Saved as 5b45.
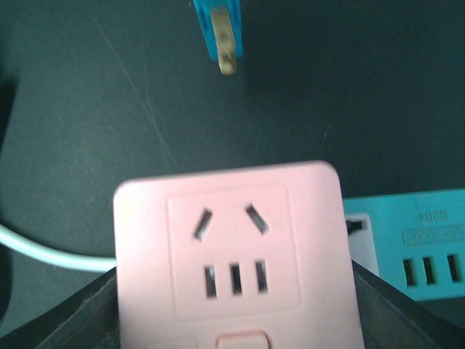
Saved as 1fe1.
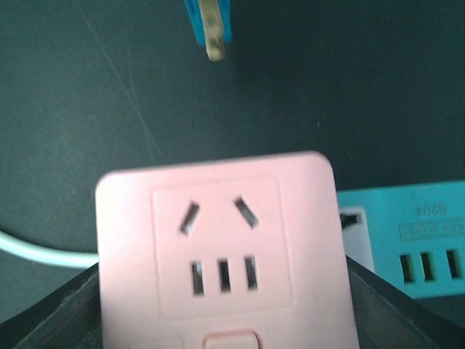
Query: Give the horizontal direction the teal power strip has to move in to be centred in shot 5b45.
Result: left
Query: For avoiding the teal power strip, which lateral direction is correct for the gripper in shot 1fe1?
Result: left
